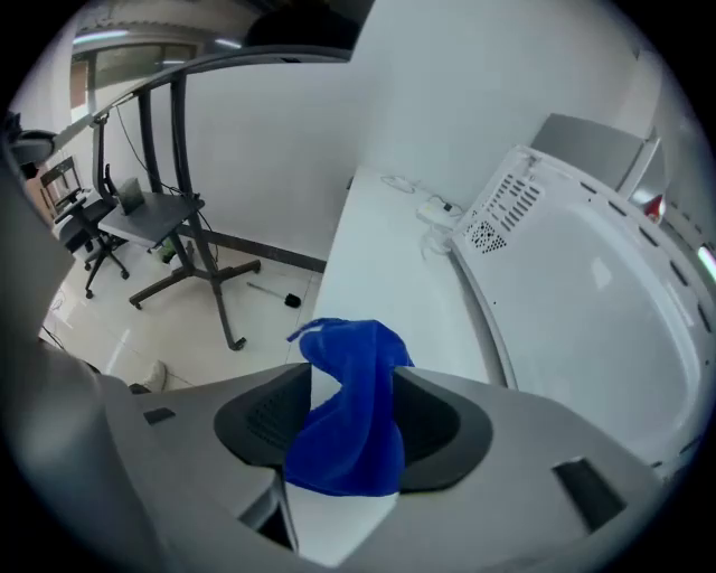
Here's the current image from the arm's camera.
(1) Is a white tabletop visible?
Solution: Yes.
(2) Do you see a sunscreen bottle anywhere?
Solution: No.
